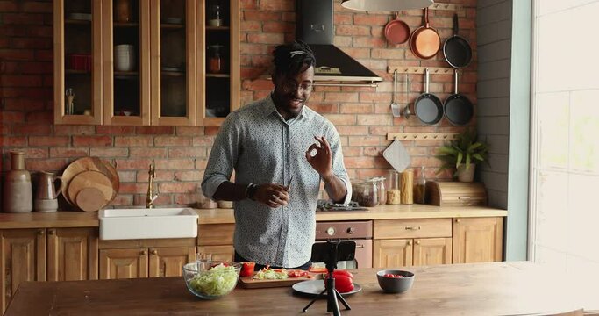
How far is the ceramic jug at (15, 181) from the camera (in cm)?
437.5
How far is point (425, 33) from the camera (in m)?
5.14
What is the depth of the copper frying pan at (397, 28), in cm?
510.9
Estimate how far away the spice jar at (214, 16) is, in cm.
452.7
